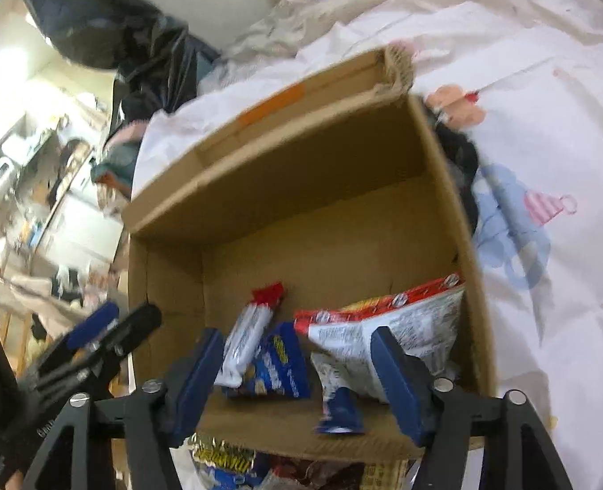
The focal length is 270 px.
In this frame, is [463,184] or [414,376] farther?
[463,184]

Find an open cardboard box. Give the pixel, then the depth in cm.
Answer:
(307, 178), 20.4 cm

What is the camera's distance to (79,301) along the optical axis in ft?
5.429

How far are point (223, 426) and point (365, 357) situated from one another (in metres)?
0.124

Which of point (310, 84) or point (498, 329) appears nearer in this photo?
point (498, 329)

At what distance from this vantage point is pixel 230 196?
0.214 meters

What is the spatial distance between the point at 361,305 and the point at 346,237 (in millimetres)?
87

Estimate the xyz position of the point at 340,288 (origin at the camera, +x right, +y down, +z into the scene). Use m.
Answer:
(0.034, 0.037, 0.230)

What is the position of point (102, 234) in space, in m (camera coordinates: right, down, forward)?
(-1.947, -0.139, 2.169)

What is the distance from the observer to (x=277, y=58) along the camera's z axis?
26.99 inches

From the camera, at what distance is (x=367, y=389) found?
0.153 m

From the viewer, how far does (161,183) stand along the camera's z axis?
303 millimetres

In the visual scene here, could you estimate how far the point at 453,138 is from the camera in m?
0.212

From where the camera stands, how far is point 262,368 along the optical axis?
0.219 metres

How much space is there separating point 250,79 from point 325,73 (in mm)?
520

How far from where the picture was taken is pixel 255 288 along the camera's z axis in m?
0.276

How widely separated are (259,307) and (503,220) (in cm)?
23.1

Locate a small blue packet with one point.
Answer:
(337,405)

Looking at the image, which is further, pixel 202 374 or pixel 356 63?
pixel 356 63
